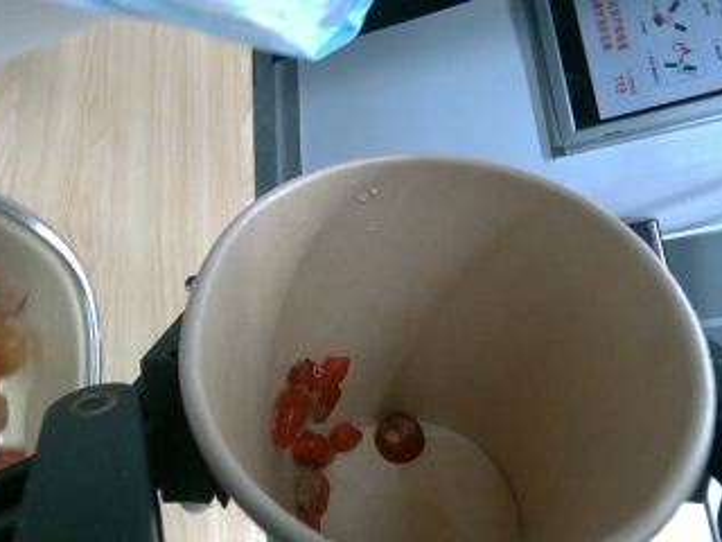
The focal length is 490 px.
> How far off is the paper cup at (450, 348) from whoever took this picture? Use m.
0.130
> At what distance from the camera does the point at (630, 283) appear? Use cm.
8.2
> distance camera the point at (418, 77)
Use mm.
1625
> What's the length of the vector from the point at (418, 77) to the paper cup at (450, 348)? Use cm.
164.5
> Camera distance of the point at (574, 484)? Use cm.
9.0
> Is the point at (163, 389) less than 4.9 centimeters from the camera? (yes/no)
no
